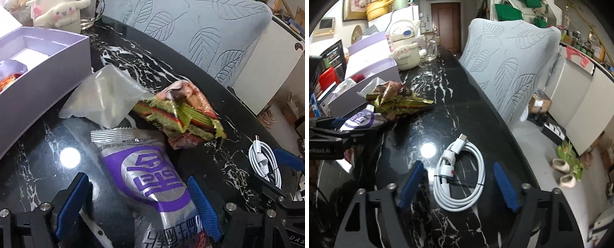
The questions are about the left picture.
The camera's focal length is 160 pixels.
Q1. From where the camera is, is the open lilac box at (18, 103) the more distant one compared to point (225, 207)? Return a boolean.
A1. true

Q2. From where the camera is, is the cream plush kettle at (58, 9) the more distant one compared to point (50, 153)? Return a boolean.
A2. true

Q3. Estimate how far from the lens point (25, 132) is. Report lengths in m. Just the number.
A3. 0.127

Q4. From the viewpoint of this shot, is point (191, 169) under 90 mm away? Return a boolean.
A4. false

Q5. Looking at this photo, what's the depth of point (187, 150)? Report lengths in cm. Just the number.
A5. 15.4

